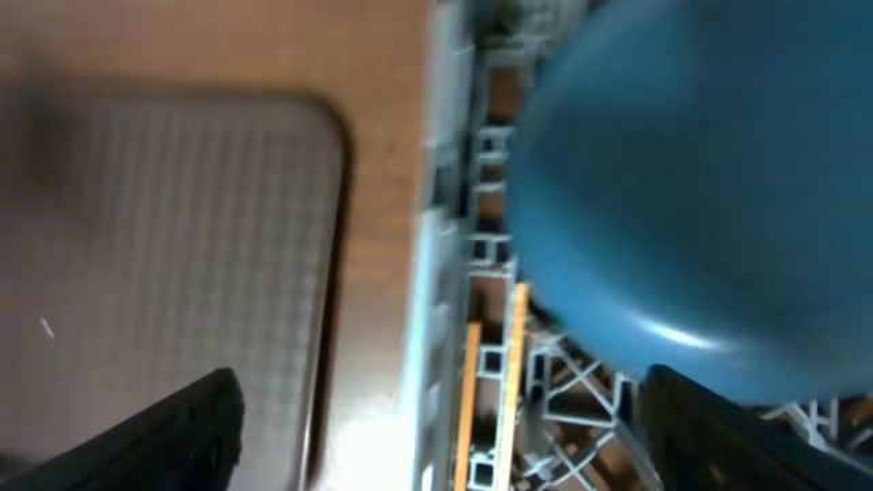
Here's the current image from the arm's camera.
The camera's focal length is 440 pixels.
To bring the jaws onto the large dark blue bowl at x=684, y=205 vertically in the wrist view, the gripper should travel 1.4 cm up.
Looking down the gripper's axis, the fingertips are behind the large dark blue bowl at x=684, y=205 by 8.9 cm.
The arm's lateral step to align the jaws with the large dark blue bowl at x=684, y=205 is 9.6 cm to the right.
